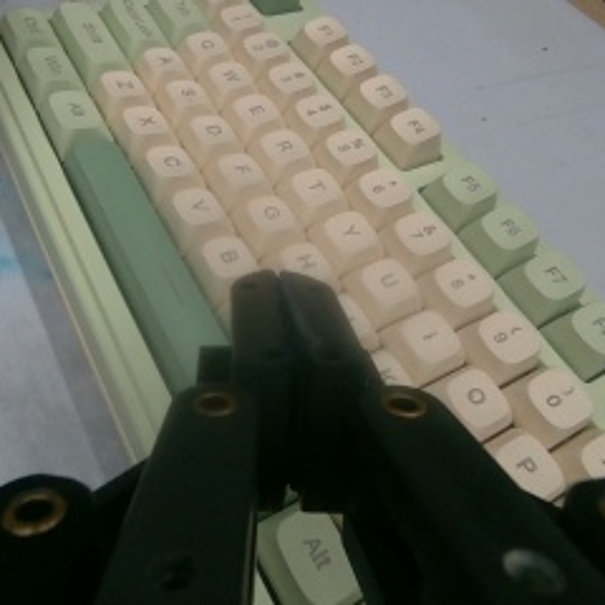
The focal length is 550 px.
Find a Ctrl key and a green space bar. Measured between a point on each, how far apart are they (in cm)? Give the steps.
Ctrl key: pixel (303, 553), depth: about 10.9 cm
Green space bar: pixel (177, 321), depth: about 13.4 cm
Offset across the image: about 5.3 cm
Depth offset = 13.4 - 10.9 = 2.5 cm
Distance = sqrt(offset across the image^2 + depth offset^2) = sqrt(5.3^2 + 2.5^2) = 5.9 cm
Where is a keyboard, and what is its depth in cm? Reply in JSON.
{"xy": [225, 152], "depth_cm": 17.2}
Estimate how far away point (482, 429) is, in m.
0.131
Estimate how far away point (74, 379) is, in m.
0.150
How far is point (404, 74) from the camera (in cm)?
27.7
